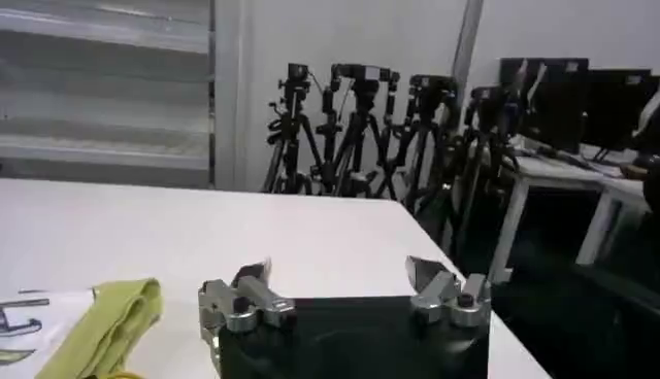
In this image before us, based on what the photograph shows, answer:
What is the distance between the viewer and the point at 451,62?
1.753m

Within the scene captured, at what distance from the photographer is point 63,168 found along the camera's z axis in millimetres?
1407

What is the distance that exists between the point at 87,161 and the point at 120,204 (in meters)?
0.644

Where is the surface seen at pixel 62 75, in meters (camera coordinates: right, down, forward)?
(-1.060, -0.469, 1.317)

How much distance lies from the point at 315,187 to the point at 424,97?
21.96 inches

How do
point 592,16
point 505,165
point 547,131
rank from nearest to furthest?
point 505,165, point 547,131, point 592,16

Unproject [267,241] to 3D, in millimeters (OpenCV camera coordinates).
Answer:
(-102, 70, 525)

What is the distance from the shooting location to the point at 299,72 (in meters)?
1.113

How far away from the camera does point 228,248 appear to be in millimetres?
492

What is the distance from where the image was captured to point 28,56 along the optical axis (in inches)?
50.44

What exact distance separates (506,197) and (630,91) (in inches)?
25.79

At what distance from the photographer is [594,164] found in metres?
1.508

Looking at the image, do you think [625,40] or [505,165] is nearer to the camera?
[505,165]

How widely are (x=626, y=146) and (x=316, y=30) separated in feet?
4.821

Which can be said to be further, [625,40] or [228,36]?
[625,40]

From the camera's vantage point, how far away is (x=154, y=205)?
1.980 feet

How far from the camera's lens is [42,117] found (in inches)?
53.37

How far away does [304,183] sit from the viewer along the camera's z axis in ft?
4.197

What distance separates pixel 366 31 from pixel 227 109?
0.763 m

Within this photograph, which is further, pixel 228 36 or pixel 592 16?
pixel 592 16

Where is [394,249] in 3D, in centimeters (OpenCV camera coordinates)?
(9.6, 8.6, 54.5)

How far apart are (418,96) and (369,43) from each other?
48.3 centimetres

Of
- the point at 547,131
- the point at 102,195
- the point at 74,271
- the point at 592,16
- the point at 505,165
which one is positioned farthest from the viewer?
the point at 592,16
